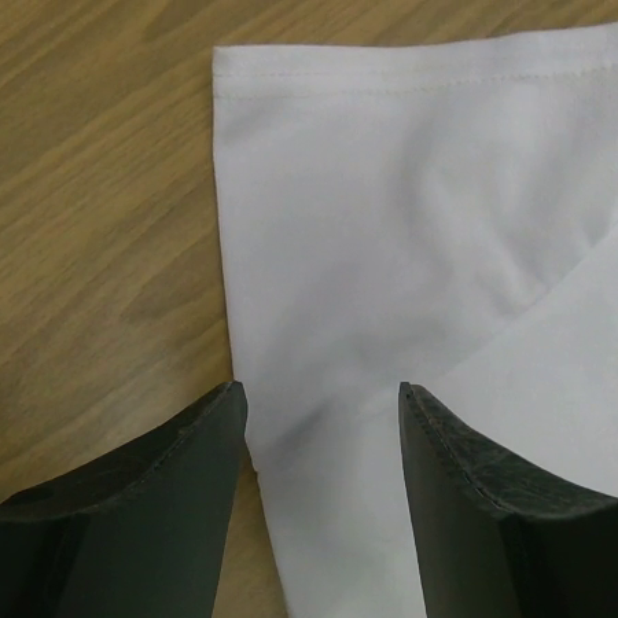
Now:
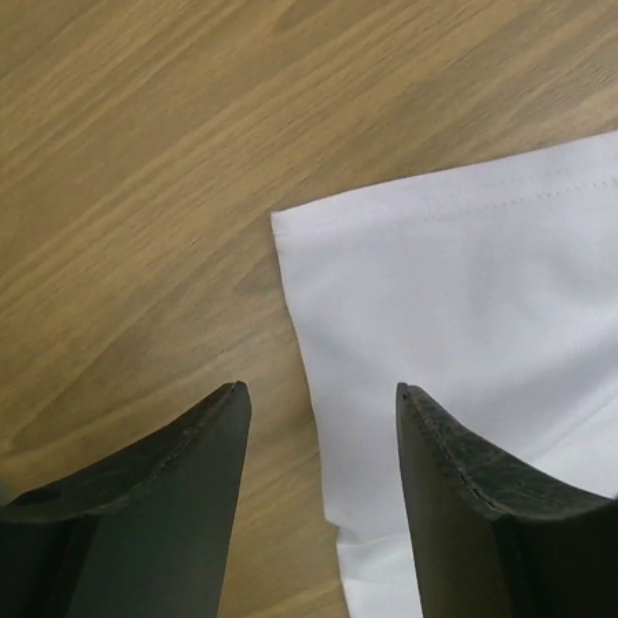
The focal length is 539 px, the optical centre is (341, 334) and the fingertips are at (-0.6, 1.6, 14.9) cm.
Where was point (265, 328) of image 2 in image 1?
[160, 358]
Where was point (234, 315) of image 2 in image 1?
[122, 346]
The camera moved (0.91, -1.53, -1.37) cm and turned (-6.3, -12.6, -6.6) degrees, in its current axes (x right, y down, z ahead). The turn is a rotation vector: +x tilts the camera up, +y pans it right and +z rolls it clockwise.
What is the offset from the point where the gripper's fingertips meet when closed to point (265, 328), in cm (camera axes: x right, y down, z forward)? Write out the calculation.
Match in image 1: (160, 358)
Lens distortion: small
With the camera's turn undone = (160, 358) rotated by (6.3, 12.6, 6.6) degrees = (286, 285)
Disparity in y = 285 - 328 = -43 px
Pixels from centre = 285 - 334 = -49 px
Depth = (focal length × move down - pixels from centre × move ahead) / disparity = (539 × (-1.53) - (-49) × (-1.37)) / (-43) = (-824.67 - 67.13) / (-43) = -891.8 / (-43) = 20.7 cm
Right of the camera = (x - centre x) × depth / focal length = (265 - 341) × 20.7 / 539 = -2.9 cm
Down from the camera = (y - centre y) × depth / focal length = (328 - 334) × 20.7 / 539 = -0.2 cm
From the fingertips = (right, down, depth) - fingertips = (-2.9, -0.2, 20.7) - (-0.6, 1.6, 14.9) = (-2.3, -1.8, 5.8) cm
Between the fingers? no
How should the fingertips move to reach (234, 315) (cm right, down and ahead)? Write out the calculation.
Match in image 1: (122, 346)
Lens distortion: small
With the camera's turn undone = (122, 346) rotated by (6.3, 12.6, 6.6) degrees = (253, 270)
Disparity in y = 270 - 315 = -45 px
Pixels from centre = 270 - 334 = -64 px
Depth = (focal length × move down - pixels from centre × move ahead) / disparity = (539 × (-1.53) - (-64) × (-1.37)) / (-45) = (-824.67 - 87.68) / (-45) = -912.35 / (-45) = 20.3 cm
Right of the camera = (x - centre x) × depth / focal length = (234 - 341) × 20.3 / 539 = -4.0 cm
Down from the camera = (y - centre y) × depth / focal length = (315 - 334) × 20.3 / 539 = -0.7 cm
From the fingertips = (right, down, depth) - fingertips = (-4.0, -0.7, 20.3) - (-0.6, 1.6, 14.9) = (-3.4, -2.3, 5.4) cm
Between the fingers? no
